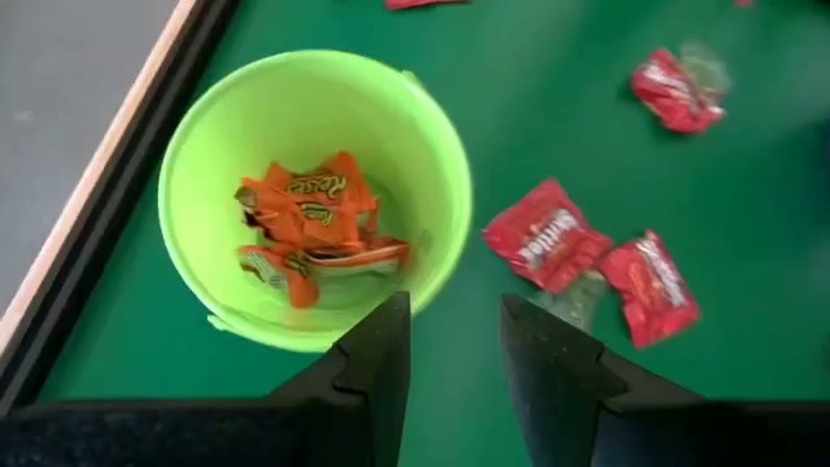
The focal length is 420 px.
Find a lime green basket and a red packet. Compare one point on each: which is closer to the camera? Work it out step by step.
Lime green basket: at (315, 103), depth ≈ 24.5 cm
Red packet: at (638, 267), depth ≈ 33.1 cm
Depths: 24.5 < 33.1
Closer: lime green basket
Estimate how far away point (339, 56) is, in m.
0.216
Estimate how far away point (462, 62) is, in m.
0.359
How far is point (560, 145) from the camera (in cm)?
35.7
